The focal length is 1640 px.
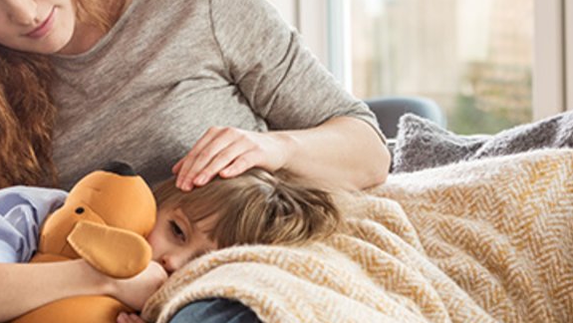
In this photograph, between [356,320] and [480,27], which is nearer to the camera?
[356,320]

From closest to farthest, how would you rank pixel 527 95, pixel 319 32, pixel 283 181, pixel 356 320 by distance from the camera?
pixel 356 320
pixel 283 181
pixel 527 95
pixel 319 32

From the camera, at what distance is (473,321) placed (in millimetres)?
1885

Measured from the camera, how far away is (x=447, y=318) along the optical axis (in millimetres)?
1858

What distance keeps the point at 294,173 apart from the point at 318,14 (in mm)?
2458

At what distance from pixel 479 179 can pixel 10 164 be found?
0.61m

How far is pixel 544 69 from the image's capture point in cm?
348

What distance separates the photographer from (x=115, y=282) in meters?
1.84

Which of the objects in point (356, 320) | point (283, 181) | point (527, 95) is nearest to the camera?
point (356, 320)

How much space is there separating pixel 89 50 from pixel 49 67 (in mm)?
59

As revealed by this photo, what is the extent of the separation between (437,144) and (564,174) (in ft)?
0.99

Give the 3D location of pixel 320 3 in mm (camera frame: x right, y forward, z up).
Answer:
(93, 4492, 431)

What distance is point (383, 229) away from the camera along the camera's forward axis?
1.96m

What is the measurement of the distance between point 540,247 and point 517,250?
29 millimetres

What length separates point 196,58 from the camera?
222 centimetres

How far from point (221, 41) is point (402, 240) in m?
0.45

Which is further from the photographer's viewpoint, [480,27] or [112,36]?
[480,27]

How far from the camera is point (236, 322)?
1.66 meters

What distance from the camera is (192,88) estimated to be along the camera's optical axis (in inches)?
86.7

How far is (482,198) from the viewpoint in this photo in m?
2.05

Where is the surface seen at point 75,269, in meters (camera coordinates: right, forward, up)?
(-0.24, 1.83, -0.12)

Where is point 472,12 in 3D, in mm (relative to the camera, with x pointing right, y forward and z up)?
(439, 3860, 351)
